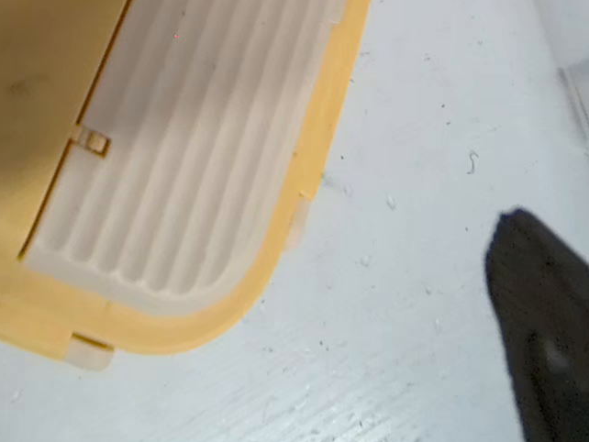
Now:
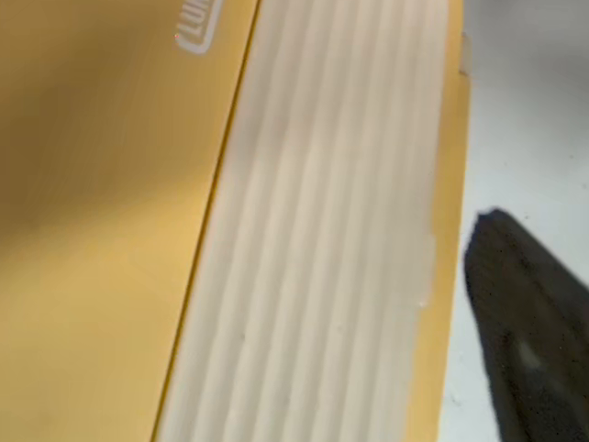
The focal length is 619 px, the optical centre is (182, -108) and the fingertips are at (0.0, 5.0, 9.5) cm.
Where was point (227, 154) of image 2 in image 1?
out of view
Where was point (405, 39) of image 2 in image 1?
out of view
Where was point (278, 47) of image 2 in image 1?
out of view
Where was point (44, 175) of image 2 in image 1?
out of view
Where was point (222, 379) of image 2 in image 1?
[162, 40]
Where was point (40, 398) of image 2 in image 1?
[7, 23]
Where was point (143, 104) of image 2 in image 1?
out of view
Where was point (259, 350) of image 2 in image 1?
[195, 25]
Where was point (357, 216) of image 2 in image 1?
out of view
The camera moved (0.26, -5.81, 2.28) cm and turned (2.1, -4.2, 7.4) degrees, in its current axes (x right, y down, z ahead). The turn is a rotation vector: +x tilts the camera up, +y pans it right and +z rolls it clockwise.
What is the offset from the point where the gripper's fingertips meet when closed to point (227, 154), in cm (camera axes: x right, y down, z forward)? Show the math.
In image 1: out of view, so can't triangulate
Estimated depth: about 14.9 cm
Right of the camera: about 1.1 cm
Down from the camera: about 5.9 cm
From the fingertips = (right, down, depth) - fingertips = (1.1, 5.9, 14.9) - (0.0, 5.0, 9.5) = (1.1, 0.9, 5.4) cm
If I closed now, would that point be between the fingertips? no
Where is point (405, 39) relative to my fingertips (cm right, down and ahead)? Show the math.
In image 1: out of view, so can't triangulate
Estimated depth: about 16.8 cm
Right of the camera: about 6.1 cm
Down from the camera: about 3.8 cm
From the fingertips = (right, down, depth) - fingertips = (6.1, 3.8, 16.8) - (0.0, 5.0, 9.5) = (6.1, -1.2, 7.3) cm
If I closed now, would that point be between the fingertips? no
